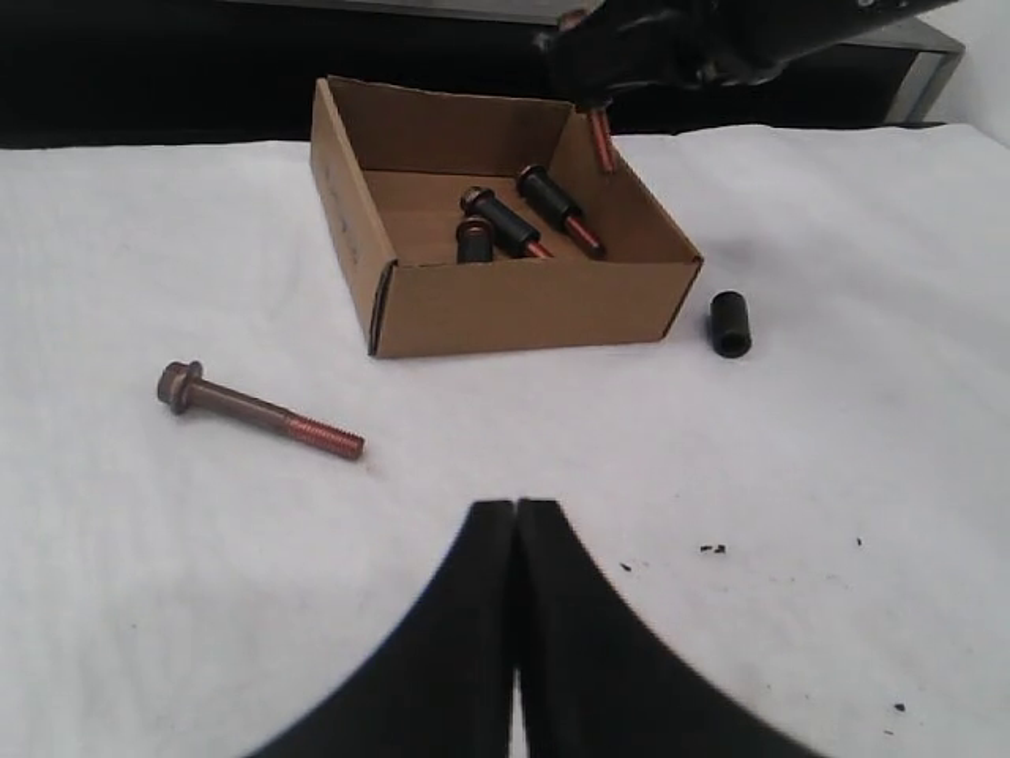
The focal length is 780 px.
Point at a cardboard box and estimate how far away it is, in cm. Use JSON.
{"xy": [537, 307], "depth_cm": 33.8}
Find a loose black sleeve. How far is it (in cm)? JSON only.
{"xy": [729, 322], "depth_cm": 38.9}
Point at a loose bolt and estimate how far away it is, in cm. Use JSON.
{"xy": [251, 406], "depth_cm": 28.3}
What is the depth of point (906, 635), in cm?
29.1
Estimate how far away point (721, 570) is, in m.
0.293
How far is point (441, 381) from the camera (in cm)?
33.0
